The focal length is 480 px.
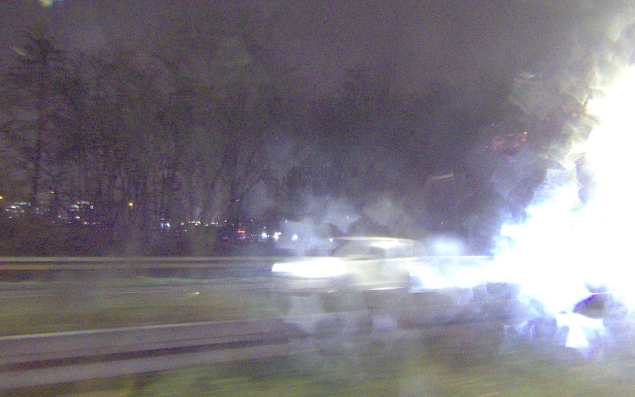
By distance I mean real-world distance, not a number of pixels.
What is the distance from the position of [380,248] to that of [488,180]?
16189mm

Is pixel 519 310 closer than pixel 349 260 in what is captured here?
Yes

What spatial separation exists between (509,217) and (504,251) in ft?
21.2

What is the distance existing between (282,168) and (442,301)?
14.2 m

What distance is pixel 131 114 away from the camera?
14820 mm

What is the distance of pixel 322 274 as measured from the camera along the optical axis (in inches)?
440

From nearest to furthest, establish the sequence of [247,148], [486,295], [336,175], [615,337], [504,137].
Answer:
[486,295], [615,337], [247,148], [504,137], [336,175]

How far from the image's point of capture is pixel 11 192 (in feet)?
58.7

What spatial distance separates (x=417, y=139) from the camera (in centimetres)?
2774

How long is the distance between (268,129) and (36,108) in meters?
25.2

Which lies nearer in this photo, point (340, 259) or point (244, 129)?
point (340, 259)

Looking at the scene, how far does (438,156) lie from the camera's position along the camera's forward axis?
87.7ft

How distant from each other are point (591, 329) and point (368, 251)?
578cm

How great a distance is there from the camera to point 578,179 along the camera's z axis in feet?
105

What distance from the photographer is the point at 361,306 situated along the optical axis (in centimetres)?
395

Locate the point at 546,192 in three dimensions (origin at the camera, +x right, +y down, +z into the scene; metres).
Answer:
(13.79, -0.39, 27.91)

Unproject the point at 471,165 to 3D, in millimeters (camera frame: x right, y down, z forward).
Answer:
(9838, -2023, 29938)

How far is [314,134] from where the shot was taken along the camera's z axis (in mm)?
17754

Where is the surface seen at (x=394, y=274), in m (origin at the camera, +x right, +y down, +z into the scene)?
(1.86, 1.75, 11.30)

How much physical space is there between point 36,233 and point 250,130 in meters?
8.13

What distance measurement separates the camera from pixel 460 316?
4.47 metres

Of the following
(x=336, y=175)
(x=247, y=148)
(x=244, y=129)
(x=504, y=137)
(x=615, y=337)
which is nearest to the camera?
(x=615, y=337)

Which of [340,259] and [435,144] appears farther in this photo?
[435,144]
